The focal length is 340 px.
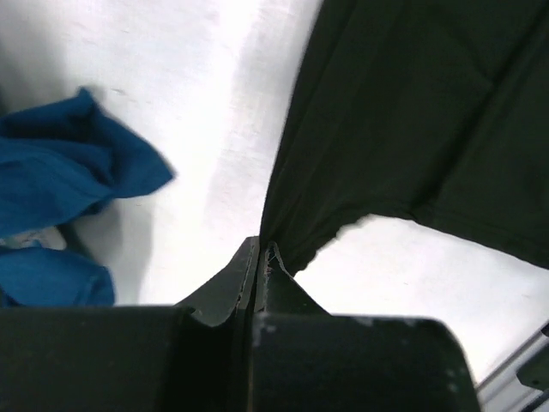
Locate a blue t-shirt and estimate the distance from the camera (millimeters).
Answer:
[61, 188], 219 millimeters

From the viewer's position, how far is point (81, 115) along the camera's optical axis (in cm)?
23.8

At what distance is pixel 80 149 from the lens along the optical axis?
23.2 cm

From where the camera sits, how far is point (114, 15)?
222 millimetres

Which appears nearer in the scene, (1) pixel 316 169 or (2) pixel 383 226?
(1) pixel 316 169

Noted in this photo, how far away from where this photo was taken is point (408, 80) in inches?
8.71

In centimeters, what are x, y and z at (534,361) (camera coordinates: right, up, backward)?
(26.5, -15.3, -33.7)

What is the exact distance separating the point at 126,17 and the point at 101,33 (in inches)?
0.85

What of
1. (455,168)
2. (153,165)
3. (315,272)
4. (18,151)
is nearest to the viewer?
(18,151)

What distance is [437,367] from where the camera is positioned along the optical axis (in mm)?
31

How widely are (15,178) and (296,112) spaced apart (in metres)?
0.183

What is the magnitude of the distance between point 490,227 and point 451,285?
6.7 centimetres

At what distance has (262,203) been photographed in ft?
0.923

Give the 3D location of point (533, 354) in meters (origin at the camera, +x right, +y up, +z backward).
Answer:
(0.263, -0.145, -0.336)

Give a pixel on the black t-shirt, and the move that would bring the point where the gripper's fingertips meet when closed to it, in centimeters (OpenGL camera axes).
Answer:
(412, 129), offset (10.2, 7.3, -8.5)

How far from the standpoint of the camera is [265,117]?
9.68 inches

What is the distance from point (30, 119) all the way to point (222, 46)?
0.136 m

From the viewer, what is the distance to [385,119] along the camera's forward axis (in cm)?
23.4

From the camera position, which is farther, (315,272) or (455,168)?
(315,272)
